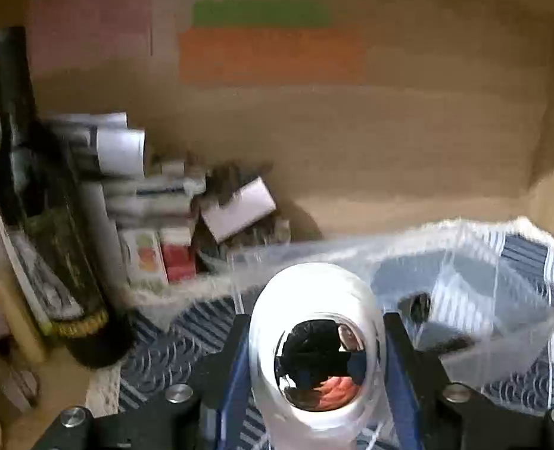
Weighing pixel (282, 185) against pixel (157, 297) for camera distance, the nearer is pixel (157, 297).
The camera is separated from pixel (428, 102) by 41 cm.
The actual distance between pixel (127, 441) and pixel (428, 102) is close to 46 cm.
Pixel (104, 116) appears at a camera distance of 25 cm.
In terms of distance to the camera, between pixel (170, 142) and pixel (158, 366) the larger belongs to pixel (170, 142).
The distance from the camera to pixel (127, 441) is 7 cm.
